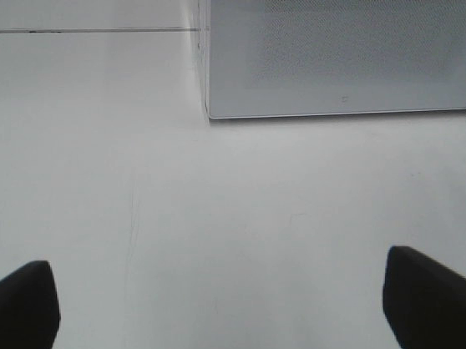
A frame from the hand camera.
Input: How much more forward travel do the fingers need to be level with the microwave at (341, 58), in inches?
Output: 16 in.
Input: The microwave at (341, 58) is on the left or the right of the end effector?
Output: Right.
